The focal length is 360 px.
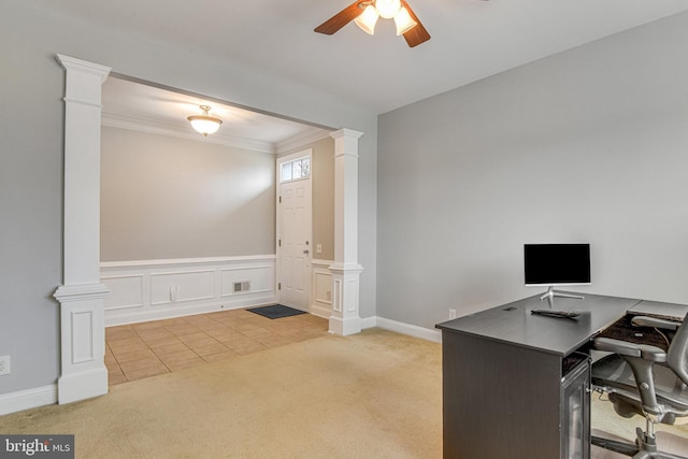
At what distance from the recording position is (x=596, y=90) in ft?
9.23

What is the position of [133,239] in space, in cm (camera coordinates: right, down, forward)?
(-285, 13, 484)

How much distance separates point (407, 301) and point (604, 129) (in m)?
2.52

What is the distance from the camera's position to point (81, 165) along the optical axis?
2.60 metres

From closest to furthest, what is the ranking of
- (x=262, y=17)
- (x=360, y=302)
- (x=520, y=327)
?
(x=520, y=327), (x=262, y=17), (x=360, y=302)

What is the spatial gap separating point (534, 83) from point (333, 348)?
3177 mm

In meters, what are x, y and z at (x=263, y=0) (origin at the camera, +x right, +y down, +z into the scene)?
(-0.53, -1.51, 2.36)

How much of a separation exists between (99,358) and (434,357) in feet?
9.29

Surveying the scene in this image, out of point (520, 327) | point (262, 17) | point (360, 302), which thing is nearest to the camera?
point (520, 327)

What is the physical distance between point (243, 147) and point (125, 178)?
5.87ft

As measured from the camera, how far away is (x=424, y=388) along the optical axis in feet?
9.15

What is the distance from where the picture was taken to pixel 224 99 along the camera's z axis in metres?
3.26

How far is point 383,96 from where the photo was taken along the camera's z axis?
3982 mm

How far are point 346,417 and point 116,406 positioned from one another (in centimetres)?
162

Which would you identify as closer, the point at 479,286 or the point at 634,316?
the point at 634,316

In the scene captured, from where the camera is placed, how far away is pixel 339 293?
4277 mm

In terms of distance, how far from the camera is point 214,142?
555cm

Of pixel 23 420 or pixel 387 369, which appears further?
pixel 387 369

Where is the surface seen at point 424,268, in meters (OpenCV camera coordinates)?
(0.91, 0.44, 4.04)

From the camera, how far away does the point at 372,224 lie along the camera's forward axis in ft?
15.0

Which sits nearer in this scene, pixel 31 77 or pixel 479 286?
pixel 31 77

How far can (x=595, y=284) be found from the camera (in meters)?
2.81

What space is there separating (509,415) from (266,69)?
10.7ft
